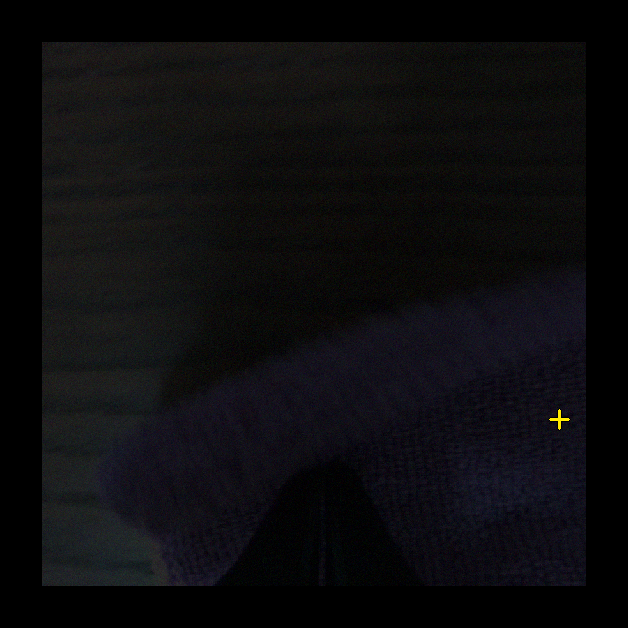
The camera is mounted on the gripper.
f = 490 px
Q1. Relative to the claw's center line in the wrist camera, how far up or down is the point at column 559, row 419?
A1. A correction of 1.7 centimeters up.

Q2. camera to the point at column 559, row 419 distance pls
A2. 8.7 centimeters from the camera.

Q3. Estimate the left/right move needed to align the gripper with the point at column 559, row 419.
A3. 4.3 centimeters right, approximately.

